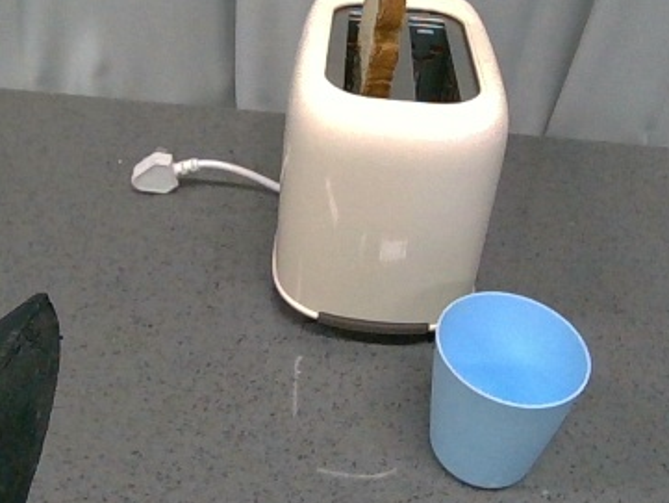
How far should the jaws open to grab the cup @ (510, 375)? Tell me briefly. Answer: Something like 7.3 cm.
